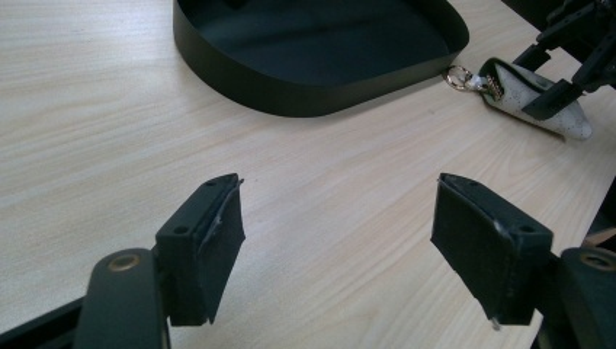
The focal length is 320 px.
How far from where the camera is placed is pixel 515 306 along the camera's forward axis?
0.070m

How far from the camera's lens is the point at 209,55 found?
0.185 m

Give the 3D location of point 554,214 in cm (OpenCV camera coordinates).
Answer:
(19.5, 3.1, 24.8)

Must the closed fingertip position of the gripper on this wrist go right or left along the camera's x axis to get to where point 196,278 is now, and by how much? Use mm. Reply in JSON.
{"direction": "left", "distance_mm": 34}

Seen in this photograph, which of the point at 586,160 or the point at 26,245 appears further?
the point at 586,160

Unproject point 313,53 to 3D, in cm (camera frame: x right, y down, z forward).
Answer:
(0.4, -9.9, 25.7)

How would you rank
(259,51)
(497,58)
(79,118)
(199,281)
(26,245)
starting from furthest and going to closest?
(497,58) → (259,51) → (79,118) → (26,245) → (199,281)

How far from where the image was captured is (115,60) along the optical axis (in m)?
0.188

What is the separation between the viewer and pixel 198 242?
68 mm

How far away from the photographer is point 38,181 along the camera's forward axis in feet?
0.455

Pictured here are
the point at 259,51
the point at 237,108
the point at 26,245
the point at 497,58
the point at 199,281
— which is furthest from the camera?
the point at 497,58

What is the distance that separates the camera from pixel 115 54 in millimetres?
190

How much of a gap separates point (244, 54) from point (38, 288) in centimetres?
17.9

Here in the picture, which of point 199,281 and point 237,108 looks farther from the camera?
point 237,108

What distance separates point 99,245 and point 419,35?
343 millimetres

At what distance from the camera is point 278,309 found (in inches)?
5.63

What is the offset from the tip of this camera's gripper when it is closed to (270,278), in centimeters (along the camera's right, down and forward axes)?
(-2.7, 4.2, 3.6)

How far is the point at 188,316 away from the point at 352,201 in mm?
132

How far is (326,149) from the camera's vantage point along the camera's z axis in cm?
20.6

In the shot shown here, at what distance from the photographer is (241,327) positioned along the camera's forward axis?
0.440 ft

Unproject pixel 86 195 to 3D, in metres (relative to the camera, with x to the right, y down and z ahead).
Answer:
(-0.101, 0.009, 0.142)

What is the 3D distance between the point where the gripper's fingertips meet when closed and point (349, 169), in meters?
0.092

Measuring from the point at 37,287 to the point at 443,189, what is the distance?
0.494ft

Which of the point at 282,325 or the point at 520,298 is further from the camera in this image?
the point at 282,325

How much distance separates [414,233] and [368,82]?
107mm

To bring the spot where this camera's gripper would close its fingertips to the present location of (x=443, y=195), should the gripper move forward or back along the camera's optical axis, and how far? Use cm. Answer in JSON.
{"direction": "back", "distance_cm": 1.9}

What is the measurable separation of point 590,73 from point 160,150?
1.071ft
